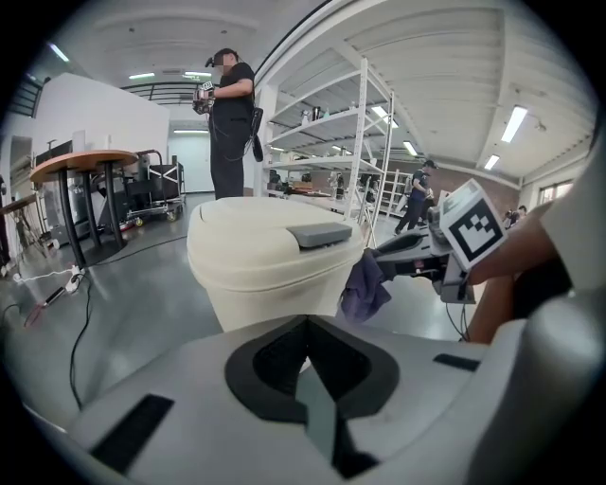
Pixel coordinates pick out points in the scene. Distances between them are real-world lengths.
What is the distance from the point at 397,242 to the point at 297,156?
182.3cm

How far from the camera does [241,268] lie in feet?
0.297

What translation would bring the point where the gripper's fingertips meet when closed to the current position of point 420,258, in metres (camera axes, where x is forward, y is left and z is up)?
(0.040, -0.140, 0.036)

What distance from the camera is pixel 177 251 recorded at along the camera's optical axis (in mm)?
810

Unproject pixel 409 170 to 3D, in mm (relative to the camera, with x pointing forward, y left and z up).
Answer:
(4549, -4217, 2964)

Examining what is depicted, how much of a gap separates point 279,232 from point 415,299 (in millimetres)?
836

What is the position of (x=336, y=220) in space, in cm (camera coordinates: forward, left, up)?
(17.7, -4.2, 3.0)

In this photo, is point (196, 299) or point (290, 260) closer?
point (290, 260)

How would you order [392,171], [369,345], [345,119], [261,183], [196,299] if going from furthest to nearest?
[392,171], [261,183], [345,119], [196,299], [369,345]

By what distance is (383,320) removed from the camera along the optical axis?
497 mm

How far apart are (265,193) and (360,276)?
267.9cm

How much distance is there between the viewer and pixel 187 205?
2291mm

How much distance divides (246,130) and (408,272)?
4.579 ft

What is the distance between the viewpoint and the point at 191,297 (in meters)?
0.494

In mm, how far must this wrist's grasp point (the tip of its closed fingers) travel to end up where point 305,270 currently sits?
33

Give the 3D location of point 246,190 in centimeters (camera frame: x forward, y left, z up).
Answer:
(263.2, 113.6, 106.2)

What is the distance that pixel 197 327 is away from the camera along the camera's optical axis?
38.1 cm

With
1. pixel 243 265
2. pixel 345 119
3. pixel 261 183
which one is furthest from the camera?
pixel 261 183

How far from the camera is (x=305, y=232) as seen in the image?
0.366 feet

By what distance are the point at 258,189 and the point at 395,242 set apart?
2666mm

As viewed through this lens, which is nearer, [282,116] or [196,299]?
[196,299]

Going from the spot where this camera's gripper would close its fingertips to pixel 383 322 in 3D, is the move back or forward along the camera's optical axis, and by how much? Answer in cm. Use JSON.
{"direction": "forward", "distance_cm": 37.7}

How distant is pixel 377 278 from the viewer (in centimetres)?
21.2

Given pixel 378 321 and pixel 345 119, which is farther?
pixel 345 119

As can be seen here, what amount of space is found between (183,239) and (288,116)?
7.298ft

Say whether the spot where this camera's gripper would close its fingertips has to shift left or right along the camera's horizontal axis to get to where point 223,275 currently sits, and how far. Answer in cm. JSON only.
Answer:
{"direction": "left", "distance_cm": 6.4}

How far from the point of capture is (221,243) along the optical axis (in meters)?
0.096
